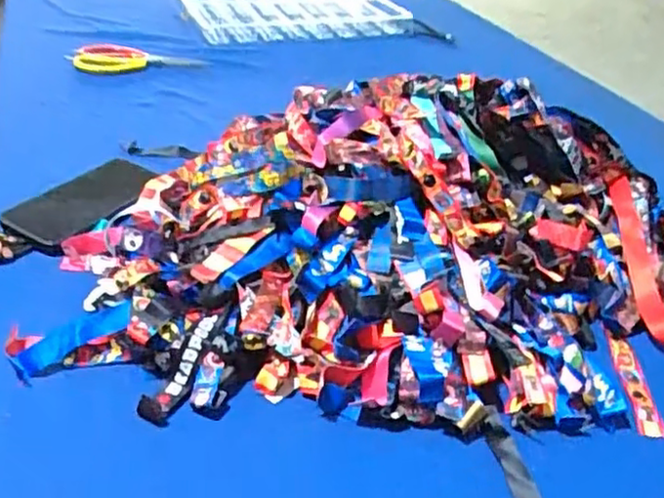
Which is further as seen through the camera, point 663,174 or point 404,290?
point 663,174

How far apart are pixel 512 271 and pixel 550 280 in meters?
0.06

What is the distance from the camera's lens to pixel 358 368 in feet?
1.65

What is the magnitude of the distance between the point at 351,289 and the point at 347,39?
86.2cm

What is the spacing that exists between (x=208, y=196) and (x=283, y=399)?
209mm

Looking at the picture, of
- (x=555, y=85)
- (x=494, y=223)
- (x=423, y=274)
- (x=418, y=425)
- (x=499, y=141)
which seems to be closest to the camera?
(x=418, y=425)

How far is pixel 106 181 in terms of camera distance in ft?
2.57

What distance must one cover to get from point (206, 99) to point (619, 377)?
27.54 inches

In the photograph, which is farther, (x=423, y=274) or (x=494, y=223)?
(x=494, y=223)

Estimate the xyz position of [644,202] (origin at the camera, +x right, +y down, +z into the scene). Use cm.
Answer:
(33.3, -4.9, 69.7)

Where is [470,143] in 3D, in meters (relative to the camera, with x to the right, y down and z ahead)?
(0.137, -0.105, 0.659)

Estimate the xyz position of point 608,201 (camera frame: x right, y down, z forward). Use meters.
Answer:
(0.297, -0.051, 0.705)

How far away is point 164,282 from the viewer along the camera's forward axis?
56.6cm

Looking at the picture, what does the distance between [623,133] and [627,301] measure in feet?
1.85

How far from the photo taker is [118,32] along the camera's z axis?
1247mm

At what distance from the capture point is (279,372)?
51.1 centimetres

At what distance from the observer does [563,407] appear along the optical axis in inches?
19.83

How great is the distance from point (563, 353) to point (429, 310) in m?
0.12

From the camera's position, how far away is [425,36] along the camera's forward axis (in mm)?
1316

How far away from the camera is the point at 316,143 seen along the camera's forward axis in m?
0.66

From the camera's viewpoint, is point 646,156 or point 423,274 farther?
point 646,156

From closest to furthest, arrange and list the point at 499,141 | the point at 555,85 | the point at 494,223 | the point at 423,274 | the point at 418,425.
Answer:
the point at 418,425, the point at 423,274, the point at 494,223, the point at 499,141, the point at 555,85

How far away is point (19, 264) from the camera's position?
629 mm
